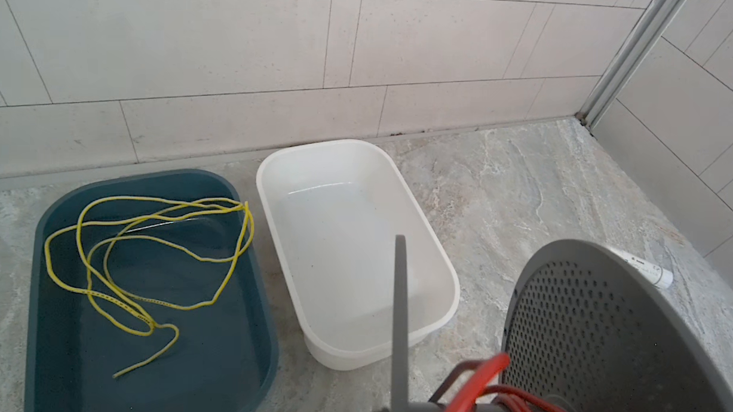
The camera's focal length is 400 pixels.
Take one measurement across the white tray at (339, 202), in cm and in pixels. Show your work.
Real size ≈ 16.7 cm
Edges: (283, 271), (427, 222)
Size in pixels = sqrt((427 - 283)^2 + (271 - 222)^2) = 152 px
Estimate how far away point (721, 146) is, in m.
0.634
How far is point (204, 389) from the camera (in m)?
0.349
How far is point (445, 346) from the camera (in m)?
0.429
